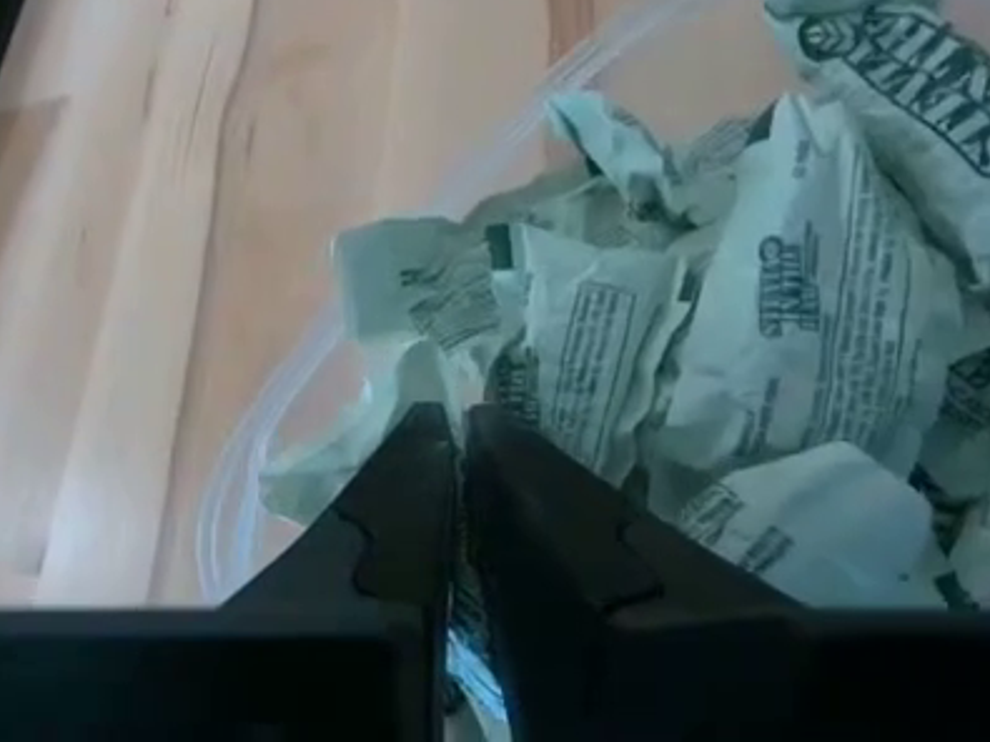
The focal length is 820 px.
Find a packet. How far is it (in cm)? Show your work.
Position in the image: (833, 324)
Edge pixels: (707, 267), (969, 352)
Span in pixels = sqrt((969 - 707)^2 + (352 - 267)^2) = 275 px
Actual span ≈ 3.3 cm
Distance from the camera = focal length * actual span / span in pixels = 820 * 3.3 / 275 = 9.8 cm
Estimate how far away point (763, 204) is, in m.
0.10
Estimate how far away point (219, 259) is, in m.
0.22
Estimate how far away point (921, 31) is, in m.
0.10
